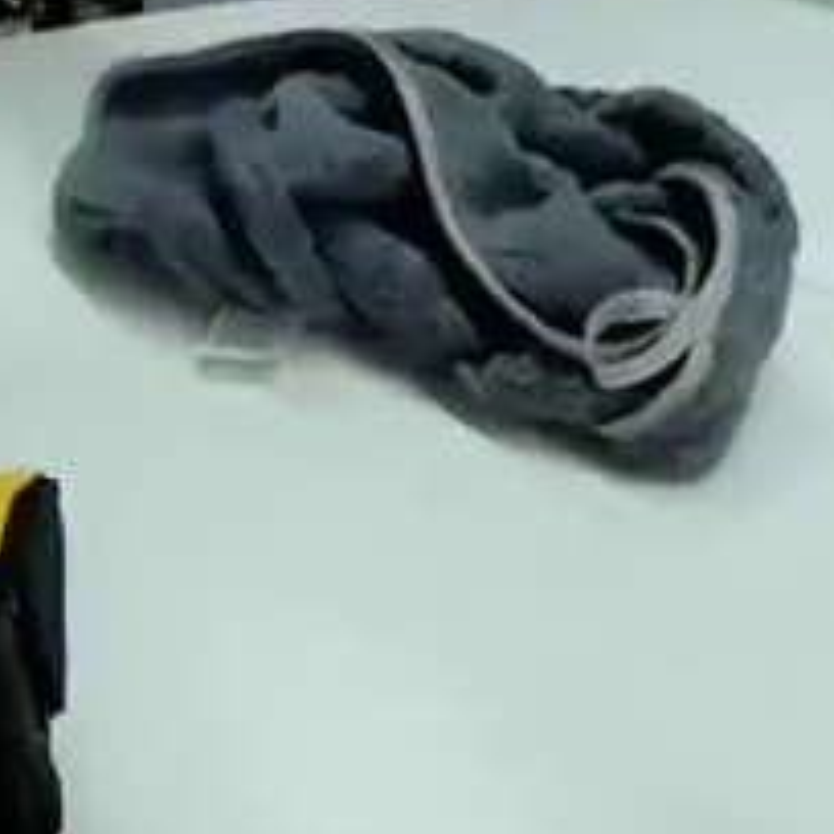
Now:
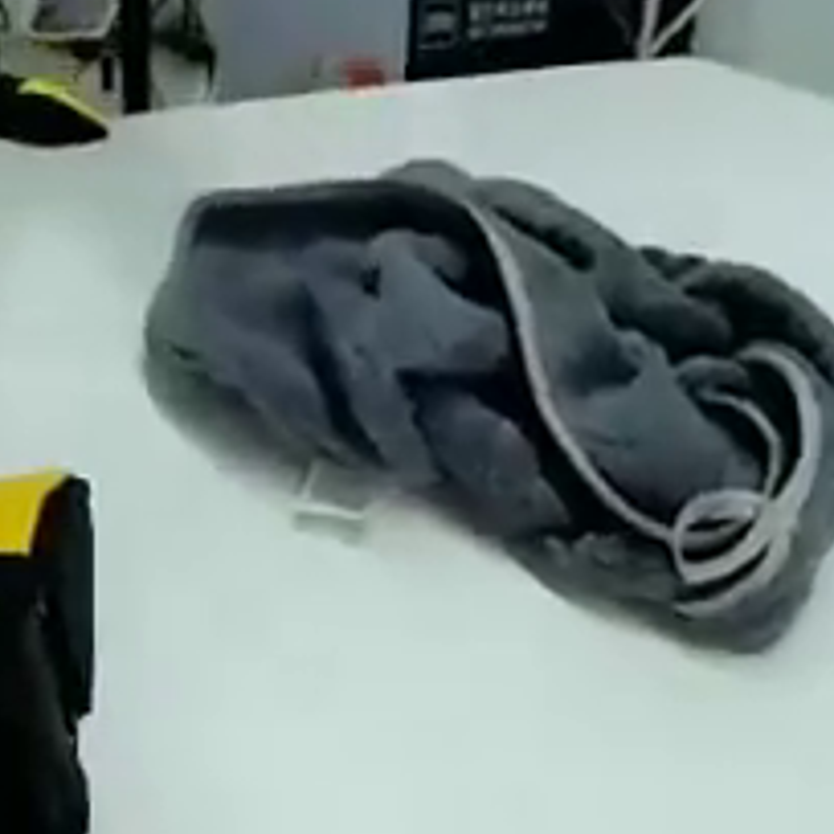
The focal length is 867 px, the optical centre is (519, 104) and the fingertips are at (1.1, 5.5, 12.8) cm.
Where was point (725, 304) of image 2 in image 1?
[638, 130]
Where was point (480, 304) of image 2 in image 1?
[380, 131]
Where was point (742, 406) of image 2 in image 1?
[657, 223]
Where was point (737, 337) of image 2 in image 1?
[653, 162]
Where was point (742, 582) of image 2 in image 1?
[663, 392]
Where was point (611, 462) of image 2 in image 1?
[519, 276]
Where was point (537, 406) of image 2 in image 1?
[440, 225]
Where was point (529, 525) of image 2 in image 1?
[437, 352]
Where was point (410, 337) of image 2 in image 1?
[305, 156]
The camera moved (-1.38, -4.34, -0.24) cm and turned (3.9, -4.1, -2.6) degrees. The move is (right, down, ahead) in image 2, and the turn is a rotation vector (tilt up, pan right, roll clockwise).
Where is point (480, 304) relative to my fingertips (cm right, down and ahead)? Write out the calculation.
In image 1: (380, 131)
Lens distortion: small
With the camera's turn undone = (380, 131) rotated by (-3.9, 4.1, 2.6) degrees = (440, 185)
Parallax in y = 185 − 304 = -119 px
Pixels from centre = 185 − 104 = 81 px
Depth = (focal length × move down − pixels from centre × move ahead) / parallax = (867 × (-4.34) − 81 × (-0.24)) / (-119) = (-3762.78 − (-19.44)) / (-119) = -3743.34 / (-119) = 31.5 cm
Right of the camera ≈ -1.4 cm
Down from the camera ≈ 7.4 cm
Offset = (right, down, depth) − fingertips = (-1.4, 7.4, 31.5) − (1.1, 5.5, 12.8) = (-2.5, 1.9, 18.7) cm
Would closing now pinch that exact spot? no
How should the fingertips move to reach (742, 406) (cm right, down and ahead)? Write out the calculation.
In image 1: (657, 223)
Lens distortion: too large to triangulate
Estimated depth ≈ 28.1 cm
Right of the camera ≈ 7.7 cm
Down from the camera ≈ 10.5 cm
Offset = (right, down, depth) − fingertips = (7.7, 10.5, 28.1) − (1.1, 5.5, 12.8) = (6.6, 5.0, 15.3) cm
Would closing now pinch that exact spot? no
